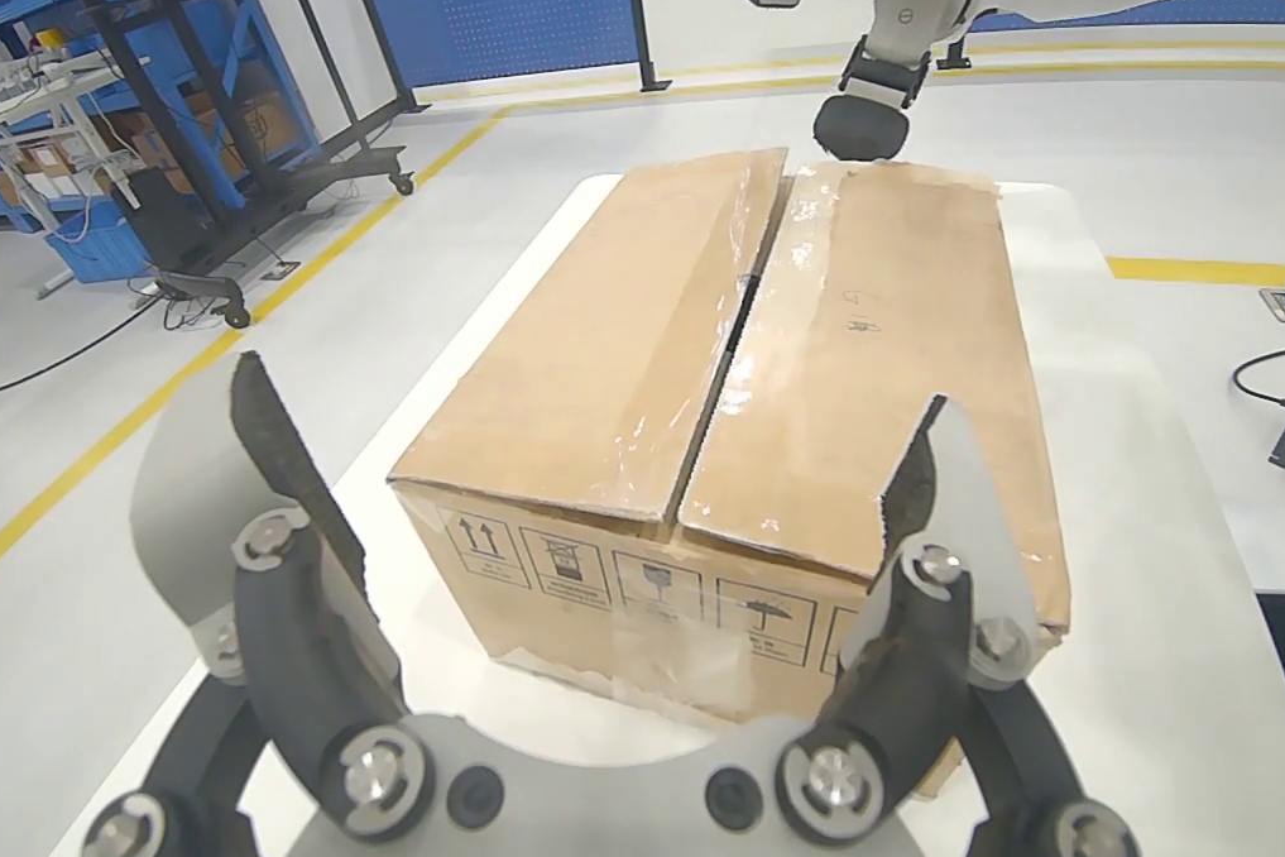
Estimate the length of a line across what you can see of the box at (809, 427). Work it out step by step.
Real size ~ 25.9 cm
Endpoints: (401, 501), (1034, 387)
Apparent size = sqrt((1034 - 401)**2 + (501 - 387)**2) = 643 px
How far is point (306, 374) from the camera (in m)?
1.692
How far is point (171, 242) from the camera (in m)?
2.049
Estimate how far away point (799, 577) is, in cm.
19.3
